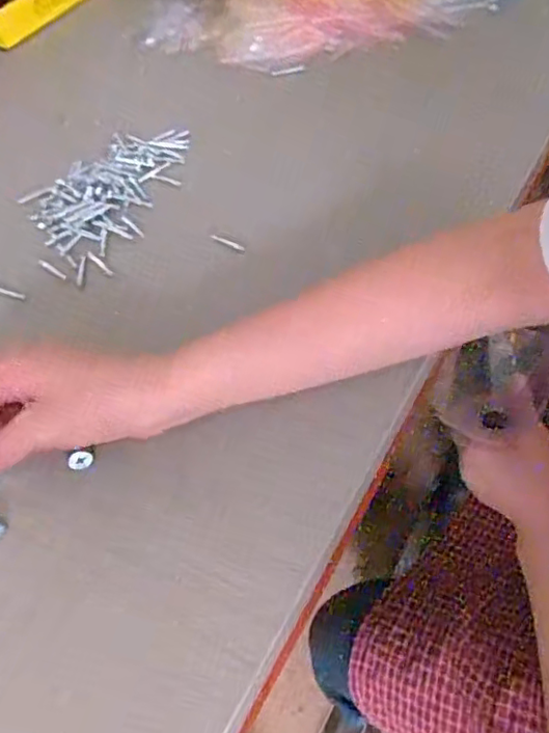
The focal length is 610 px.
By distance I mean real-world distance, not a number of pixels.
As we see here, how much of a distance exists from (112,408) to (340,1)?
0.52m

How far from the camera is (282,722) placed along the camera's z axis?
883mm

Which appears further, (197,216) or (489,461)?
(197,216)

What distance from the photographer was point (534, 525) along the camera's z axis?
1.319ft

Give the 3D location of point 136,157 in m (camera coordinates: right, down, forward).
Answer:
(-0.119, -0.190, 0.589)

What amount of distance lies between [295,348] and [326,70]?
0.40 meters

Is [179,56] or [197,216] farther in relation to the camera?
[179,56]

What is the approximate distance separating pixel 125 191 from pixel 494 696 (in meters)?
0.53

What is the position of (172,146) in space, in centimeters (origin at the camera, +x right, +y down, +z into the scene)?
(-8.7, -20.3, 59.1)

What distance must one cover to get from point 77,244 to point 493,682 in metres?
0.50

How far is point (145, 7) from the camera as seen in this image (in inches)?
28.47

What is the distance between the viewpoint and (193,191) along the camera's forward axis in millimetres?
560

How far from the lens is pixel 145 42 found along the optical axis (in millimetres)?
726

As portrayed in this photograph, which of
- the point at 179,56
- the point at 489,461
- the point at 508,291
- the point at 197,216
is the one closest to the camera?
the point at 508,291

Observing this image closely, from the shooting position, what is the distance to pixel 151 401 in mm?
387

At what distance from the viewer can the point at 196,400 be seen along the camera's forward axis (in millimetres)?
392

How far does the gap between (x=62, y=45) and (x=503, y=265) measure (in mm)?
627

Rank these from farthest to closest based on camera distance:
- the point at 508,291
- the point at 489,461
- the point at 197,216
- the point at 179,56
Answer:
the point at 179,56
the point at 197,216
the point at 489,461
the point at 508,291

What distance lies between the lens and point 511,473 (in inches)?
16.99

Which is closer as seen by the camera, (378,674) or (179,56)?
(378,674)

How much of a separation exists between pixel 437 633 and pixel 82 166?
20.74 inches

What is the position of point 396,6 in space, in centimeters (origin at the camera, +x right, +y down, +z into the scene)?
(13.5, -38.2, 63.7)

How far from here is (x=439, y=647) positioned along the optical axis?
51.2 cm
